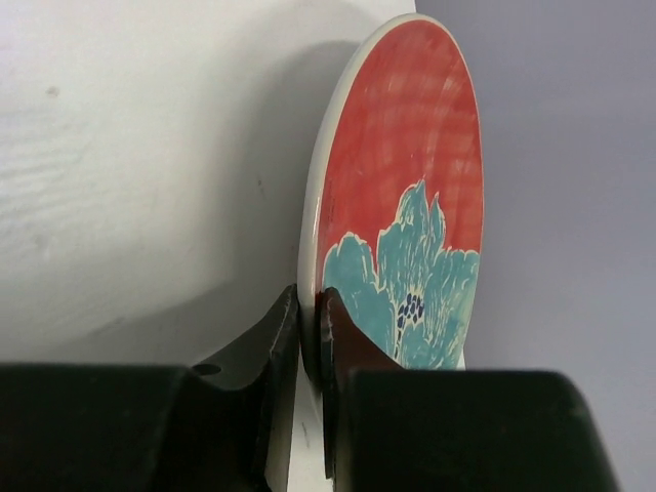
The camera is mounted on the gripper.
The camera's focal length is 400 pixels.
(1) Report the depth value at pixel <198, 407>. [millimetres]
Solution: roughly 44 mm
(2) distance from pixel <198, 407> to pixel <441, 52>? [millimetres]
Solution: roughly 205 mm
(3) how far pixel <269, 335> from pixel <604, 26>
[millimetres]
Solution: roughly 297 mm
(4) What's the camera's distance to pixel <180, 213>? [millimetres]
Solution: roughly 135 mm
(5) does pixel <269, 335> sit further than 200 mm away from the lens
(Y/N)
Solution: N
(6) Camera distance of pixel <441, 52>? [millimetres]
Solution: roughly 197 mm
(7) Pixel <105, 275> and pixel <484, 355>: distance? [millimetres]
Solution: roughly 372 mm
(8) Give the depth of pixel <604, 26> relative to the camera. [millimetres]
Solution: roughly 254 mm
